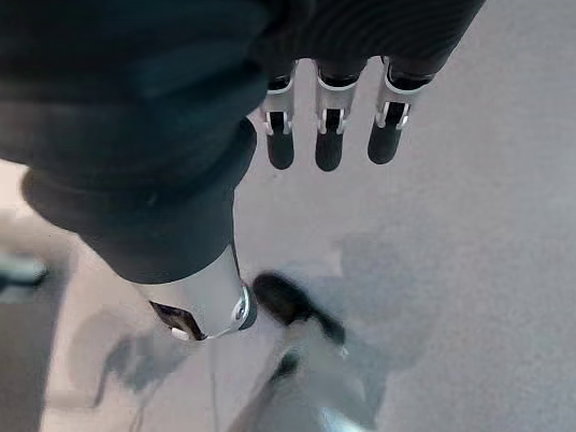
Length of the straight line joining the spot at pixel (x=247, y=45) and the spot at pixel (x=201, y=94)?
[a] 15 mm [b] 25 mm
a
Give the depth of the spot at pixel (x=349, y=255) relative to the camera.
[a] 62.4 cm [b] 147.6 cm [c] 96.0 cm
a
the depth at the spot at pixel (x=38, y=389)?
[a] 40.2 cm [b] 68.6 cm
b
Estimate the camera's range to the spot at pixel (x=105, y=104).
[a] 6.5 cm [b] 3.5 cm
a
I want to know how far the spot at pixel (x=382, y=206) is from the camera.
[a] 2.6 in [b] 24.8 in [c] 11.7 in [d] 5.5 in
b
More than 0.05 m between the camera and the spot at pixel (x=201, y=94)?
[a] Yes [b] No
a
